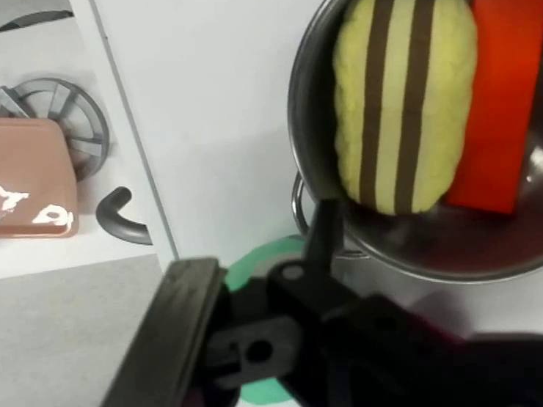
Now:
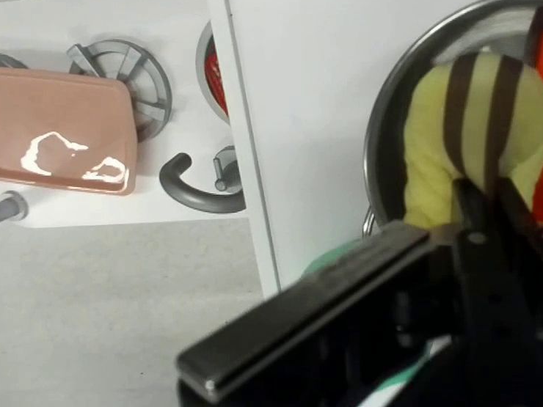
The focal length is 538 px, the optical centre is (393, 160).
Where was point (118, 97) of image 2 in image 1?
[50, 137]
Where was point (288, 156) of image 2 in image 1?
[186, 175]
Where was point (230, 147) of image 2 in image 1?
hidden
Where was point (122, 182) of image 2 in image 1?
[66, 224]
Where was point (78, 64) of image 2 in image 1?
[5, 106]
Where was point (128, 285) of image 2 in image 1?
[98, 329]
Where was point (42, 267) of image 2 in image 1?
[5, 321]
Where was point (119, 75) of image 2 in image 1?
[50, 114]
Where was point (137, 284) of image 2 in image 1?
[107, 326]
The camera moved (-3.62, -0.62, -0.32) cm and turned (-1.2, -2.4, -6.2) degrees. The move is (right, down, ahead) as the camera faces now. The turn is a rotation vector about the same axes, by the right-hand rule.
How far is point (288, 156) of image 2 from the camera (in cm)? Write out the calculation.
In image 1: (186, 175)
Lens distortion: small
With the camera's turn undone = (186, 175) rotated by (1.2, 2.4, 6.2) degrees = (212, 143)
Shift in x = 212 - 288 = -76 px
Pixels from centre = 212 - 393 = -181 px
Depth = (focal length × move right - pixels from centre × move ahead) / shift = (538 × (-3.62) - (-181) × (-0.32)) / (-76) = (-1947.56 - 57.92) / (-76) = -2005.48 / (-76) = 26.4 cm
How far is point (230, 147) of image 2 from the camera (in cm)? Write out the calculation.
In image 1: hidden, so can't triangulate
Depth by eye ≈ 65.8 cm
